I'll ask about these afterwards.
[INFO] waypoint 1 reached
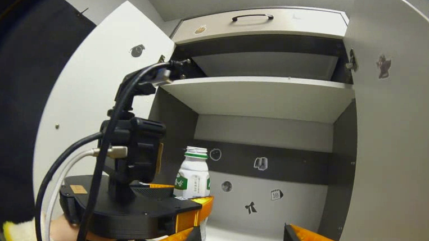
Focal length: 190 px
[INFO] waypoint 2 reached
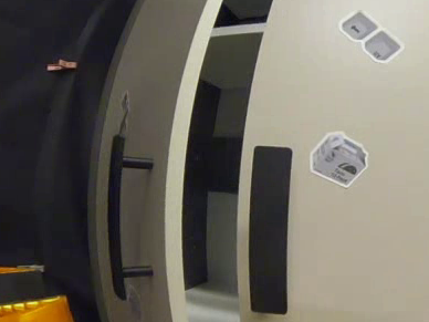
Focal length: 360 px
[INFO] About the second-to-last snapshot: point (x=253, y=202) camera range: 0.49 meters
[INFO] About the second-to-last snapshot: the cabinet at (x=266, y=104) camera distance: 0.49 meters
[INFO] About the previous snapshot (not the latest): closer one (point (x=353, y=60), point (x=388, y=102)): Point (x=388, y=102)
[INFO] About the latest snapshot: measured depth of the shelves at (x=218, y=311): 0.54 meters
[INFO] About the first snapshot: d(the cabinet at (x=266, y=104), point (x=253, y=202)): 0.34 meters
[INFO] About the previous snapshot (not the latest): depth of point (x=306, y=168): 0.47 meters
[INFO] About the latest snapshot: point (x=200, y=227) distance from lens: 0.69 meters
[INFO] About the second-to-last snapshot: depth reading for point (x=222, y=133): 0.62 meters
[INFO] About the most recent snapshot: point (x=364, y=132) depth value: 0.27 meters
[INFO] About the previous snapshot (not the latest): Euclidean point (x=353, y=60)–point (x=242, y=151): 0.44 meters
